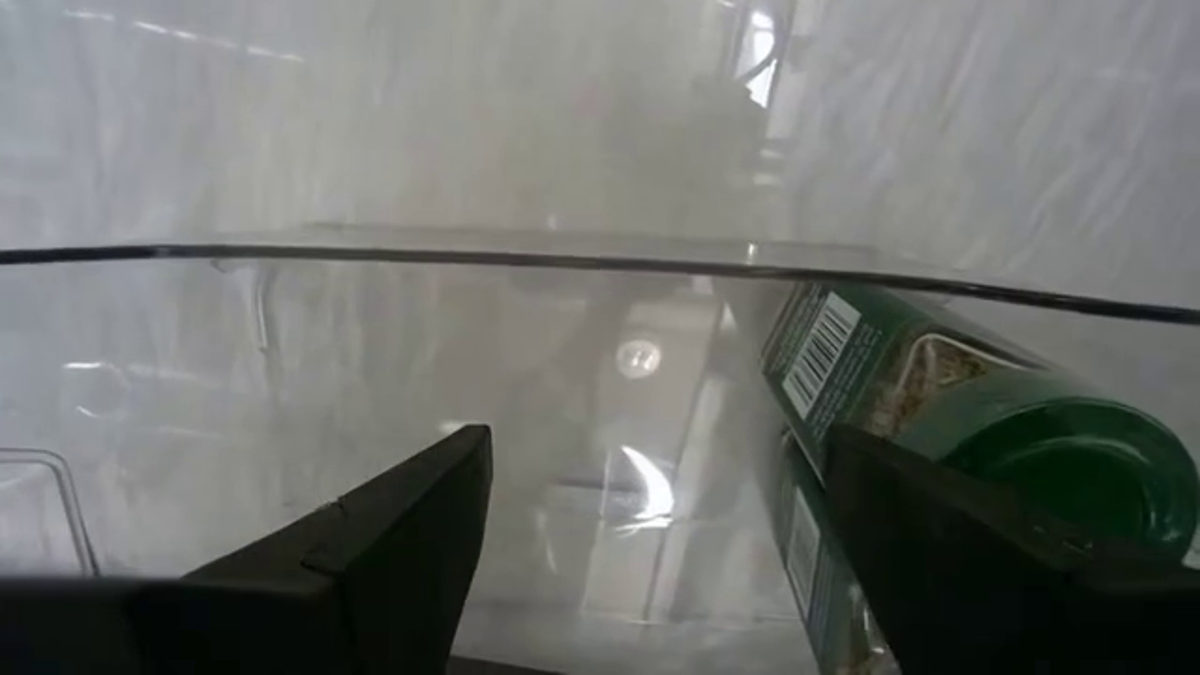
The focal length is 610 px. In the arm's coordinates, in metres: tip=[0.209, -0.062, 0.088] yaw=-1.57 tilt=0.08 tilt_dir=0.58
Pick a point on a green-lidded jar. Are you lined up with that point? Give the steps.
Green-lidded jar: pixel (1019, 424)
Where the gripper would land: (650, 322)
Offset right in the picture ≈ 0.059 m
Offset up in the picture ≈ 0.008 m (as if seen from straight overhead; perspective puts the point's pixel below the landing spot)
Picture right, in the arm's axes = (cos(yaw), sin(yaw)) = (cos(-1.57), sin(-1.57)) = (0.001, -1.000)
Picture up, in the arm's axes = (-sin(yaw), cos(yaw)) = (1.000, 0.001)
Move = offset right × picture right + offset up × picture up = 0.059 × (0.001, -1.000) + 0.008 × (1.000, 0.001) = (0.008, -0.059) m
New position = tip + move = (0.209, -0.062) + (0.008, -0.059) = (0.217, -0.121) m
Distance to move = √(0.008² + (-0.059)²) = 0.060 m
Lined up (within 0.02 m)? 0.060 ≥ 0.02, so no
